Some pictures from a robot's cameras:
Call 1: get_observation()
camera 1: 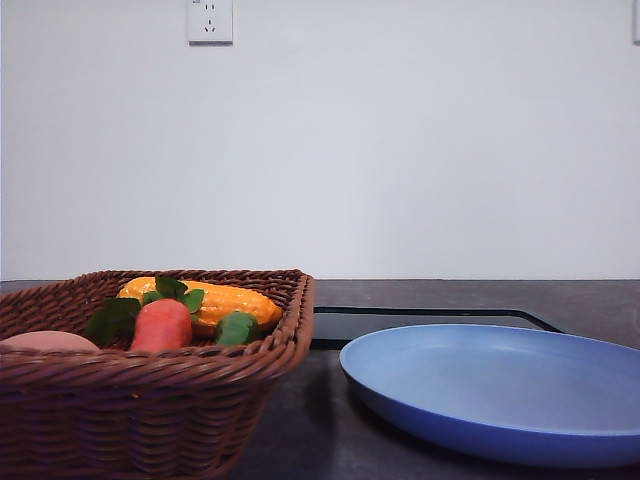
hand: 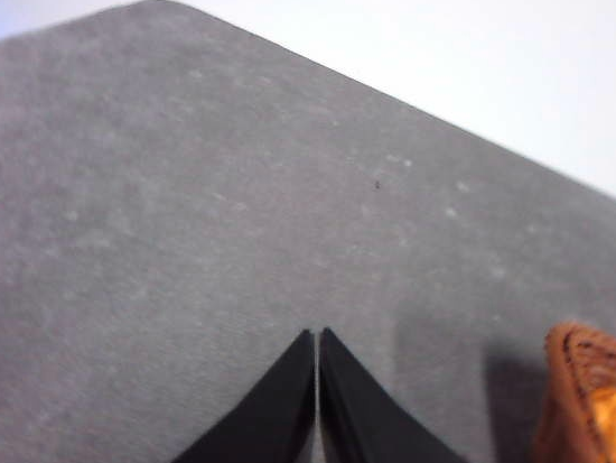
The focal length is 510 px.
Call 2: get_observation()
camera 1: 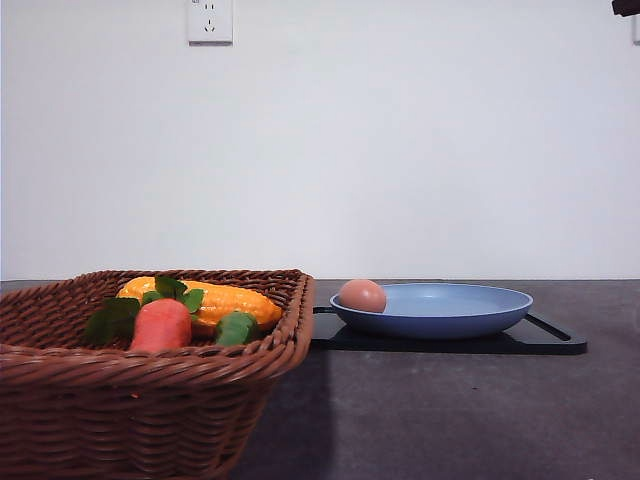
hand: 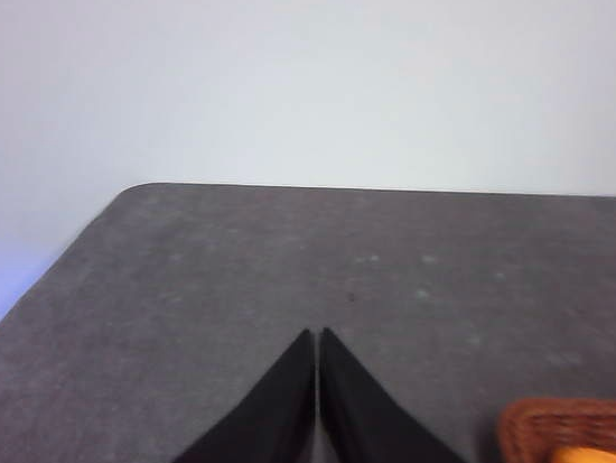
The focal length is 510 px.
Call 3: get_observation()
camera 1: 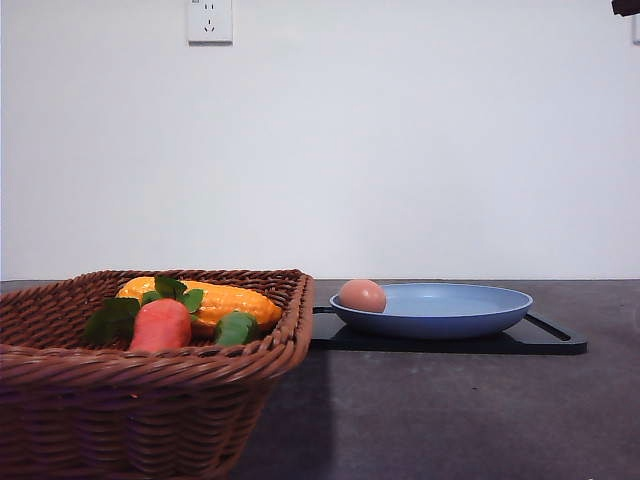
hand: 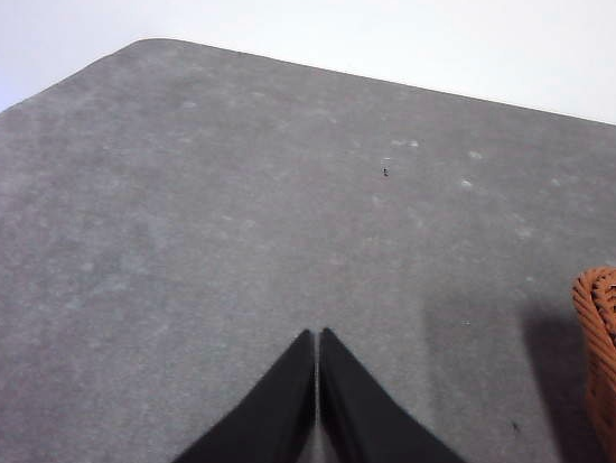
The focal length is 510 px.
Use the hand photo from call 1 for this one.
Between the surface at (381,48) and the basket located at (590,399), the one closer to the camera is the basket located at (590,399).
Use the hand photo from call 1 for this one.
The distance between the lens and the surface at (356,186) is 470 mm.
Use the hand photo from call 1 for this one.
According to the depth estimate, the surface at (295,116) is 544 mm from the camera.
